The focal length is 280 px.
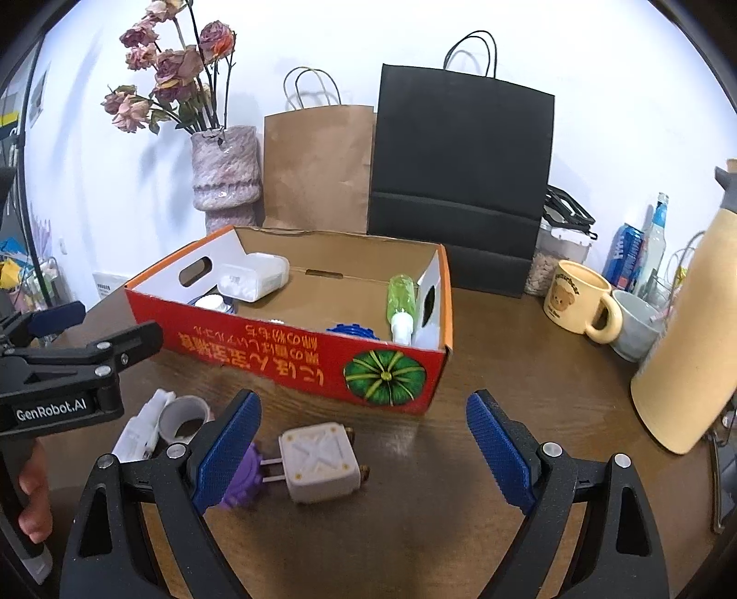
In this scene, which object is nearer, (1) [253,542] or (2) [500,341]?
(1) [253,542]

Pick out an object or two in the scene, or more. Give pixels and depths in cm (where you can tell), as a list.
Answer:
- red cardboard box (295, 350): 19.8 cm
- white plug adapter (320, 461): 14.3 cm
- green bottle (401, 300): 31.0 cm
- tall cream flask (687, 350)
- white case (254, 277): 29.8 cm
- yellow bear mug (576, 300): 30.2 cm

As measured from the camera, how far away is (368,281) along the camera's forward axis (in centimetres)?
40.2

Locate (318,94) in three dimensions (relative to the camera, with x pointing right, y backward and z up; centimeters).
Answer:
(-8.3, -39.0, 38.9)

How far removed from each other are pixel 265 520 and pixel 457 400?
178 mm

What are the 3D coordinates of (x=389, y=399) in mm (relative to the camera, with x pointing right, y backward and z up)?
(19, -206, -65)

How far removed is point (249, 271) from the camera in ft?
0.967

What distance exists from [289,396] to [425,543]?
0.506 feet

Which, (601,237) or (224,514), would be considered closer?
(224,514)

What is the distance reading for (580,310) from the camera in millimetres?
304

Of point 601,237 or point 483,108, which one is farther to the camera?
point 601,237

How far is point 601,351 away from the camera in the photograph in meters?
0.285

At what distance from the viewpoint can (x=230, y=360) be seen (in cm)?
22.8

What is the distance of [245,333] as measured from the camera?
0.663 feet

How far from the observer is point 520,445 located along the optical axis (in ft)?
0.227

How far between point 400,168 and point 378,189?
0.139 feet

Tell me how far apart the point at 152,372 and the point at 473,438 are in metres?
0.302

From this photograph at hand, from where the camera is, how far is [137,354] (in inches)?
4.19
